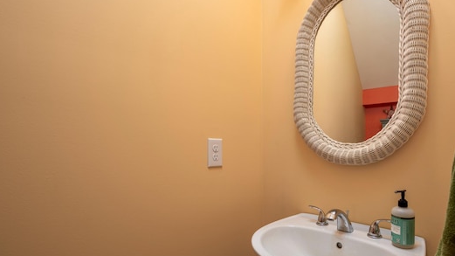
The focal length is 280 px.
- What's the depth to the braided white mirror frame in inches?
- ~36.8 inches
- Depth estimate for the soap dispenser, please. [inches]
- ~33.9 inches
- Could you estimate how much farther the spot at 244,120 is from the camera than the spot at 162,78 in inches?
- ~11.1 inches
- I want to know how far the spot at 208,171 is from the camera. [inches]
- ~44.2 inches
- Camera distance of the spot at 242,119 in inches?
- ~49.9 inches
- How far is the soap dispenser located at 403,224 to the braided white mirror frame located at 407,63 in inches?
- ~20.9 inches
